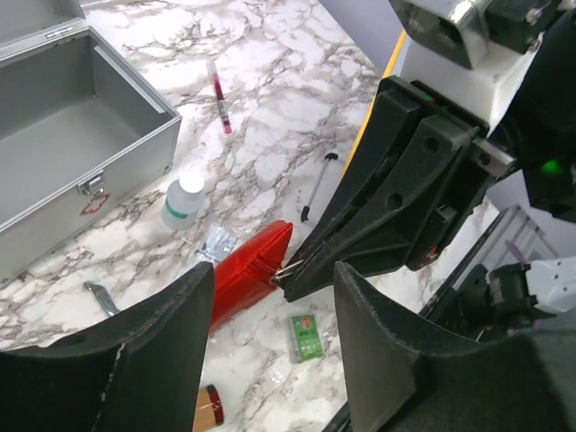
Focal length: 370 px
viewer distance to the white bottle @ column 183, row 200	44.1 centimeters
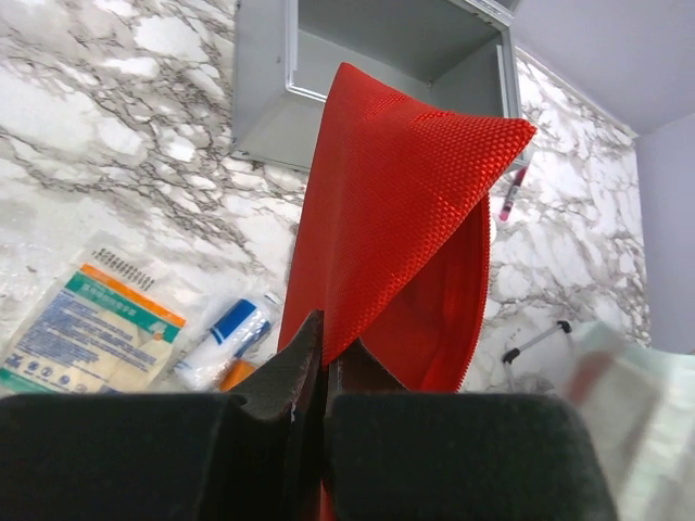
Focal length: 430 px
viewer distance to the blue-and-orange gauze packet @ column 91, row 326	28.8 centimeters
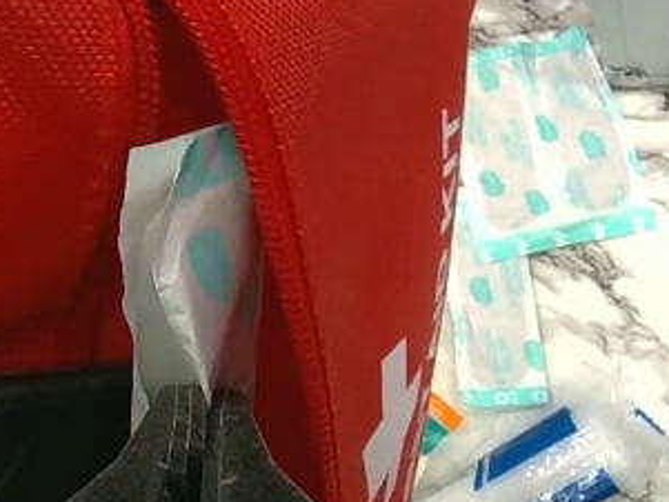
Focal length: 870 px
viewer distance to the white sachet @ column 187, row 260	12.9 centimeters
